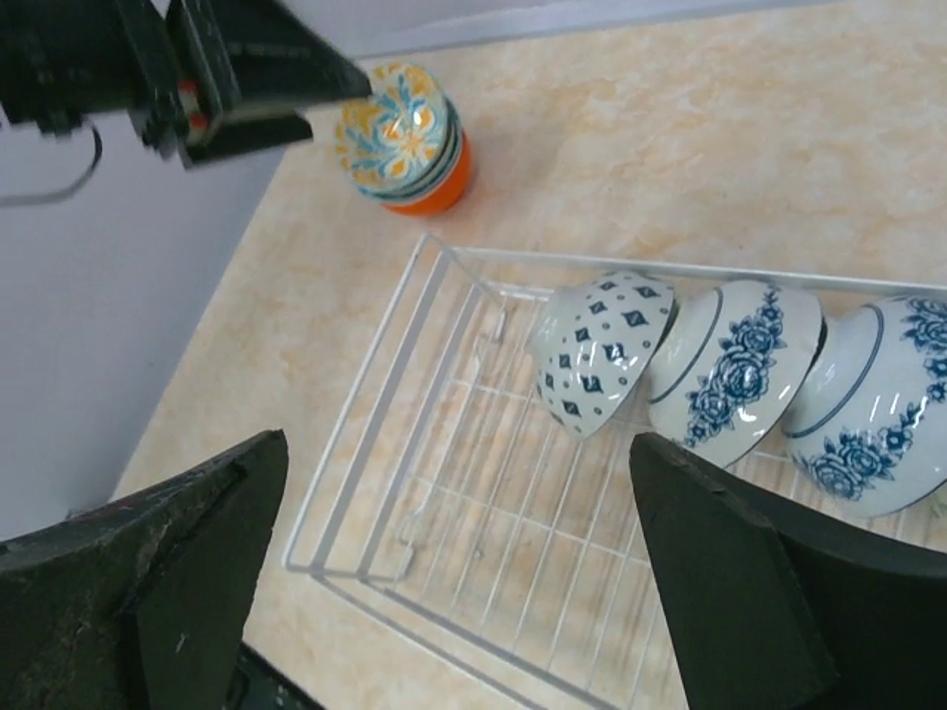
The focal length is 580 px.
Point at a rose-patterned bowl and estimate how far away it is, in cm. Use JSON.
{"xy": [866, 420], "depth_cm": 25.1}
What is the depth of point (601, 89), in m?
0.579
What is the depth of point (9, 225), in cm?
63.9
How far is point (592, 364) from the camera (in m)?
0.324
